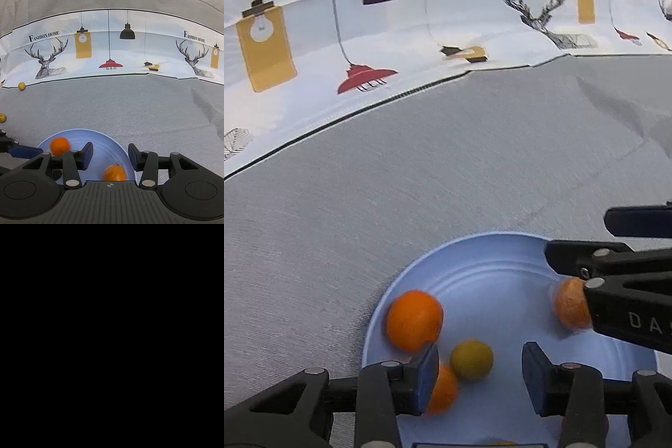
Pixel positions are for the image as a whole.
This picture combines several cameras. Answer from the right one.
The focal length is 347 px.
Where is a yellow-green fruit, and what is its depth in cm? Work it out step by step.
Pixel: (472, 359)
Edge pixels: (449, 360), (493, 360)
Apparent size = 493 - 449 = 44 px
True size: about 2.8 cm
Depth = focal length * true size / apparent size = 347 * 2.8 / 44 = 22.1 cm
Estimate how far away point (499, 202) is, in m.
0.30
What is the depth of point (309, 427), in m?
0.06
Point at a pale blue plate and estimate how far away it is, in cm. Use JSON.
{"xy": [491, 261], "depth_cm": 25.5}
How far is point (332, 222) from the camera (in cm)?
26.0
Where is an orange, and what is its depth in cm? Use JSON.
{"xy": [568, 304], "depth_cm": 22.8}
